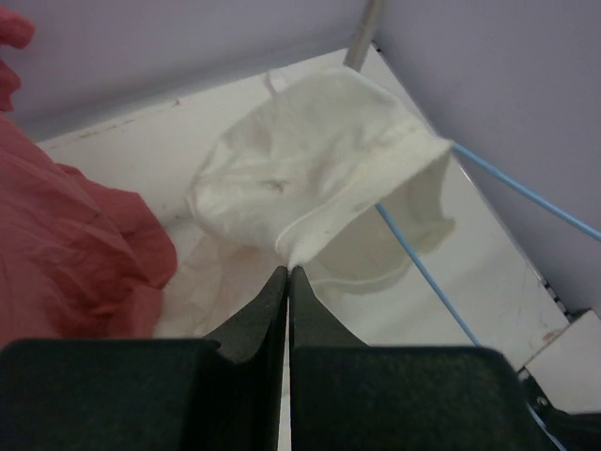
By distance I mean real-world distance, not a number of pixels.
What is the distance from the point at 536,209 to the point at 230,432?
79.0 centimetres

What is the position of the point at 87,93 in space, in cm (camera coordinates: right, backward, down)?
(-35.3, -58.4, -21.7)

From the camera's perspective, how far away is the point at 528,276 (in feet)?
2.255

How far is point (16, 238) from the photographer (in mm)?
306

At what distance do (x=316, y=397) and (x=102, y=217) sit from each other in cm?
48.4

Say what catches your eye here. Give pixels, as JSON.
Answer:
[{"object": "cloth", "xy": [309, 178]}]

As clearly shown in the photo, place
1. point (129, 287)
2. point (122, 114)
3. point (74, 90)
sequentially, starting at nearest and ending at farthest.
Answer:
1. point (129, 287)
2. point (74, 90)
3. point (122, 114)

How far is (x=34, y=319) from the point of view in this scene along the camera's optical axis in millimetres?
294

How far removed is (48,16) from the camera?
1.495ft

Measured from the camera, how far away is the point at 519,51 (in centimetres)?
60.3

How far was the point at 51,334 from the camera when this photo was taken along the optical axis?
32.2 centimetres

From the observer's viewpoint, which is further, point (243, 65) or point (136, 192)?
point (243, 65)

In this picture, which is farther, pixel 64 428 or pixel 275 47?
pixel 275 47

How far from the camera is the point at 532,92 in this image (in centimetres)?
61.1

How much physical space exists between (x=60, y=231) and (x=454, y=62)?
71.9cm

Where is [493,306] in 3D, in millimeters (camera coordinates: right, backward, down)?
(334, -649, 140)

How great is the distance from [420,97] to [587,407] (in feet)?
2.162

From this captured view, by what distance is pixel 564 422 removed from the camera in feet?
0.908
